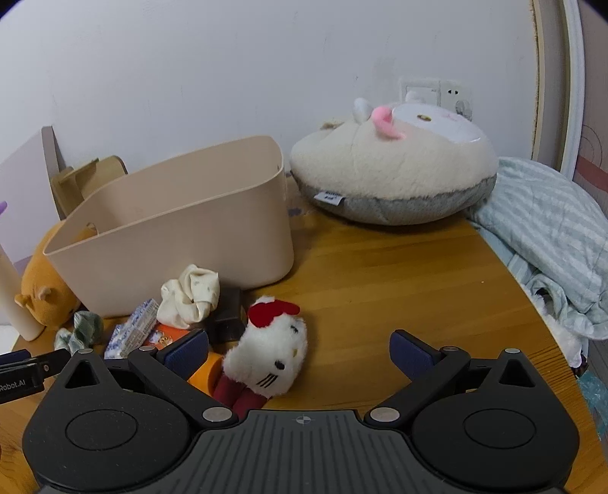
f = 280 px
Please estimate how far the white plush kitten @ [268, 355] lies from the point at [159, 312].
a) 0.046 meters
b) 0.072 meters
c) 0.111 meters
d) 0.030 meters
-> c) 0.111 meters
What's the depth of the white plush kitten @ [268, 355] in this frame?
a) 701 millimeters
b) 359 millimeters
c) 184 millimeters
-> c) 184 millimeters
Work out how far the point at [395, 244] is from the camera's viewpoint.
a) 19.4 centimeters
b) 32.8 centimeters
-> b) 32.8 centimeters
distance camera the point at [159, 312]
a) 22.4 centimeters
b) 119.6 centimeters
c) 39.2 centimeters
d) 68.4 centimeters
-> a) 22.4 centimeters
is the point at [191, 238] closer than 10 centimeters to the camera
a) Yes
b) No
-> b) No
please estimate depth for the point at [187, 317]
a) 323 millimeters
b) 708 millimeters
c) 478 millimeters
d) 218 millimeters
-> d) 218 millimeters
